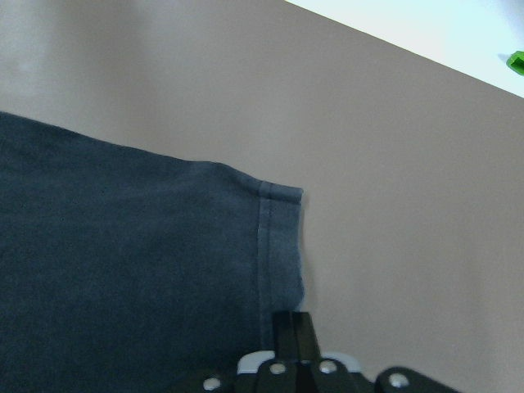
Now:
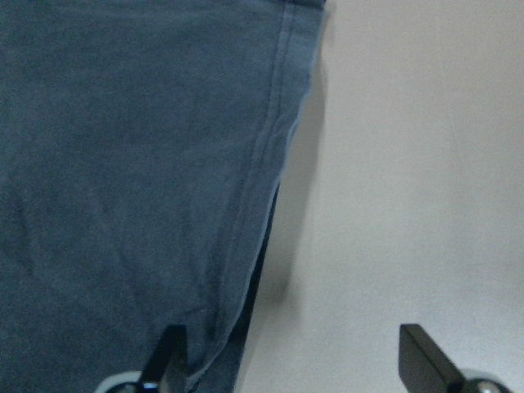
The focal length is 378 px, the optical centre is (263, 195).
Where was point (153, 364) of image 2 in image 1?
on the gripper
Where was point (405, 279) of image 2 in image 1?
out of view
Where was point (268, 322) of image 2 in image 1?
out of view
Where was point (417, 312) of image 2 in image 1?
out of view
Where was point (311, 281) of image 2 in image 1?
out of view
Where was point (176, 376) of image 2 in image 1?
on the gripper
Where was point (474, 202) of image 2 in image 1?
out of view
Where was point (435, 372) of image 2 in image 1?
on the gripper
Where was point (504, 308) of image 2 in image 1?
out of view
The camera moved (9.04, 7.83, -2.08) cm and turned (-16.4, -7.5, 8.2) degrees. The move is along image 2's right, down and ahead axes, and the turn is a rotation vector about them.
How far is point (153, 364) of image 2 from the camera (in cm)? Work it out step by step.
In image 1: it moves with the camera, so can't triangulate
Estimated depth ≈ 11.2 cm
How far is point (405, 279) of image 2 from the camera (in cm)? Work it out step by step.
In image 1: out of view, so can't triangulate
Estimated depth ≈ 18.1 cm
